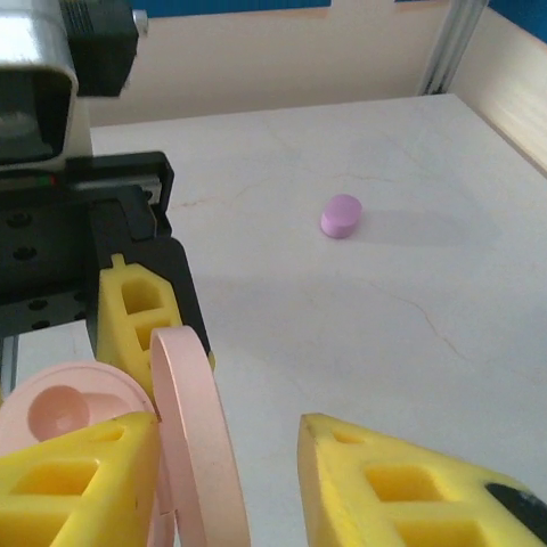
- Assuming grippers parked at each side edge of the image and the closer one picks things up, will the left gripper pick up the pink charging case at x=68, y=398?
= yes
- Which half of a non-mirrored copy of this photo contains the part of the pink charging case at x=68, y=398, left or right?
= left
